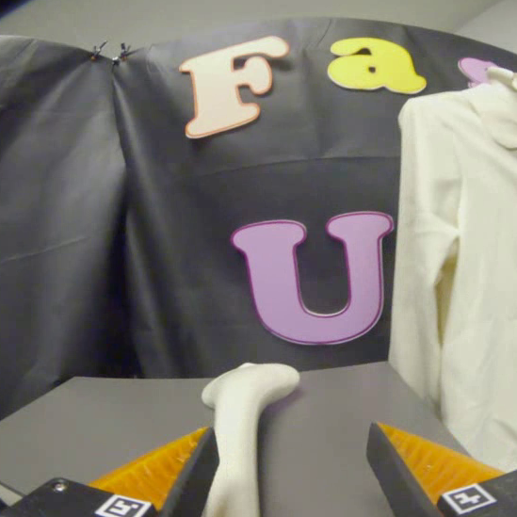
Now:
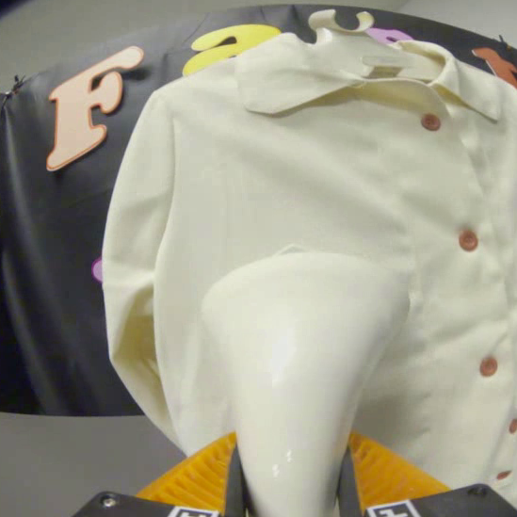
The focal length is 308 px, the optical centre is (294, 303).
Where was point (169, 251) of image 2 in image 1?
[469, 217]
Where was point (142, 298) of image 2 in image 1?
[447, 244]
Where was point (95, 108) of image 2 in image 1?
[243, 88]
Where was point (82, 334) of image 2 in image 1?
[206, 301]
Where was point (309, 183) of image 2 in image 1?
out of view
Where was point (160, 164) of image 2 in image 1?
[450, 159]
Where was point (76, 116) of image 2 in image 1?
[220, 91]
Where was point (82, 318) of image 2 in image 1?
[210, 285]
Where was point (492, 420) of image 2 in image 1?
out of view
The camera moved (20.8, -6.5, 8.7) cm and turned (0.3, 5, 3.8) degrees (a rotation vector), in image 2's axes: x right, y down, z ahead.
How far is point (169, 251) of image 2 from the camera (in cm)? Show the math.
Match in image 1: (469, 217)
Lens distortion: too large to triangulate
Depth by eye ≈ 17.1 cm
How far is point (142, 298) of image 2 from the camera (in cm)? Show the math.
Match in image 1: (447, 244)
Lens distortion: too large to triangulate
Depth by eye ≈ 17.8 cm
